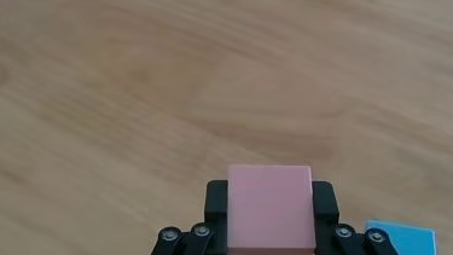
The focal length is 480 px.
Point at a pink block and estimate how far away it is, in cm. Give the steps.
Pixel: (271, 230)
Edge pixels: (227, 216), (313, 216)
Size in pixels = 313 - 227 = 86 px
True size ≈ 2.9 cm
Distance from the camera = focal length · true size / size in pixels = 480 · 2.9 / 86 = 16.2 cm
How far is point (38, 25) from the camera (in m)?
0.398
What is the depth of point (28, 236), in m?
0.276
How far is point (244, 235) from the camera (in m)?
0.155
